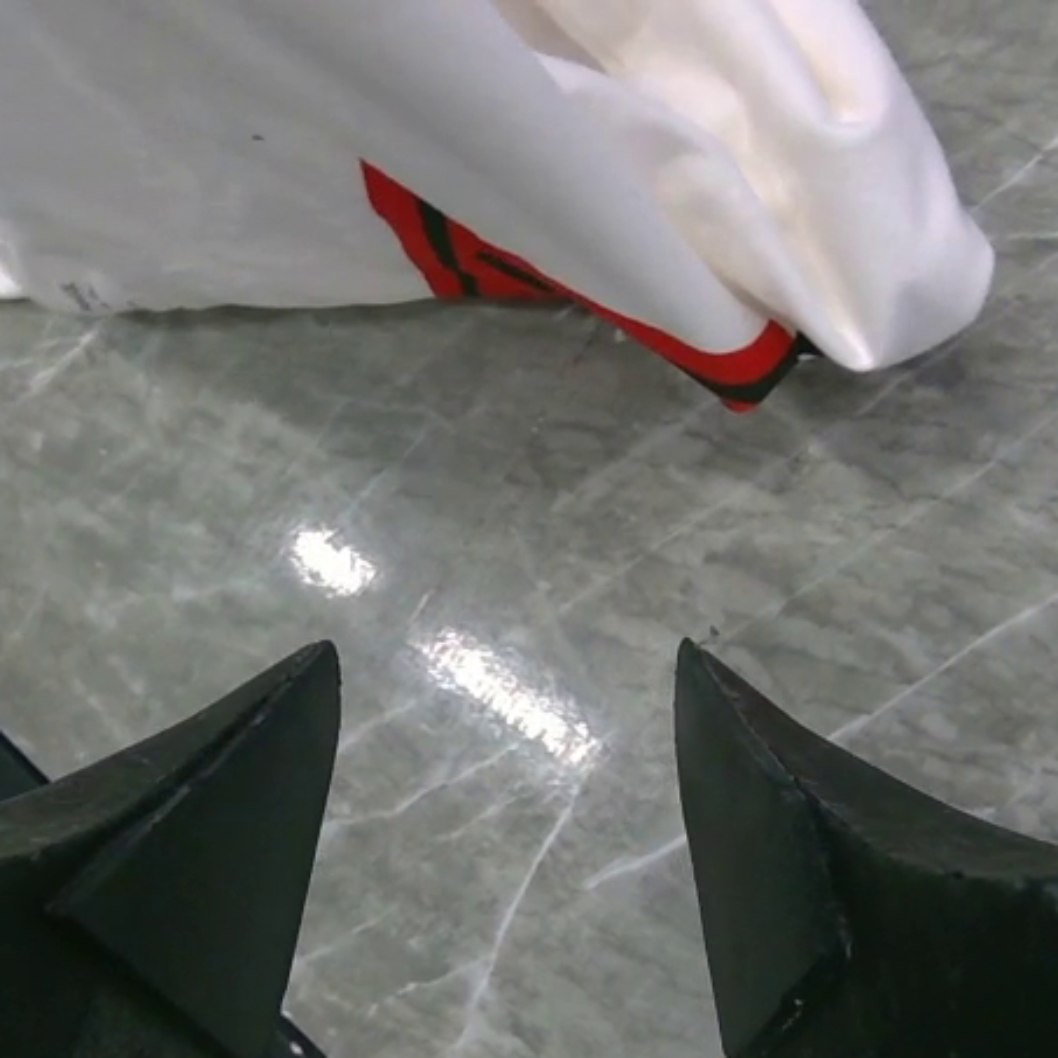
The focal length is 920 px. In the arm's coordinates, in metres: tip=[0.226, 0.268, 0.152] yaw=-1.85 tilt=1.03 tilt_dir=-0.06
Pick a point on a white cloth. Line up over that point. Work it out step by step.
White cloth: at (711, 169)
Going straight down, the gripper lands at: (675, 668)
Error right in the image ≈ 0.029 m
Error up in the image ≈ 0.103 m
Image right, in the arm's axes = (cos(yaw), sin(yaw)) = (cos(-1.85), sin(-1.85)) = (-0.276, -0.961)
Image up, in the arm's axes = (-sin(yaw), cos(yaw)) = (0.961, -0.276)
Move = error right × image right + error up × image up = 0.029 × (-0.276, -0.961) + 0.103 × (0.961, -0.276) = (0.091, -0.056) m
New position = tip + move = (0.226, 0.268) + (0.091, -0.056) = (0.317, 0.212) m
Distance to move = √(0.091² + (-0.056)²) = 0.107 m
Already lined up (within 0.02 m)? 0.107 ≥ 0.02, so no
